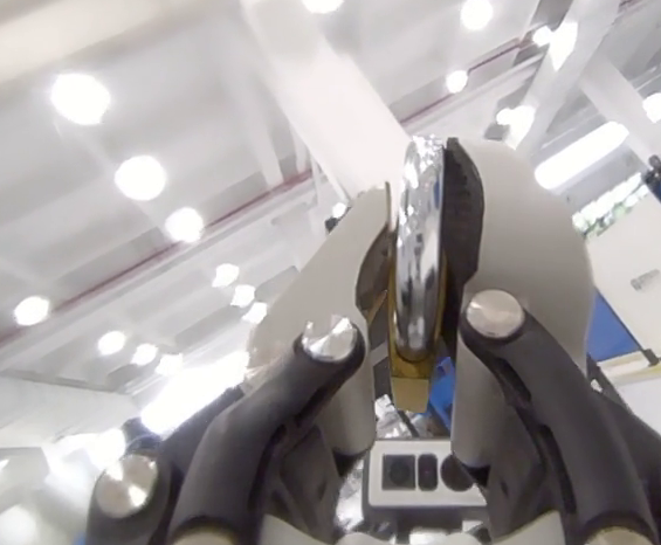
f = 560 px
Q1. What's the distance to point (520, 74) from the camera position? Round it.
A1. Roughly 5.8 m

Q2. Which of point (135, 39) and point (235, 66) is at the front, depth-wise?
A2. Point (135, 39)

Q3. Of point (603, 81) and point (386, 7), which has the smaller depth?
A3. Point (386, 7)

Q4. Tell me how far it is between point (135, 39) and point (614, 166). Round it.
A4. Roughly 5.5 m

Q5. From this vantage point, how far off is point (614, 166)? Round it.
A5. Roughly 6.3 m

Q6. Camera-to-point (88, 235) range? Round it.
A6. Roughly 5.2 m

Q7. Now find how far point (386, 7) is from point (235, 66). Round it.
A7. Roughly 1.3 m

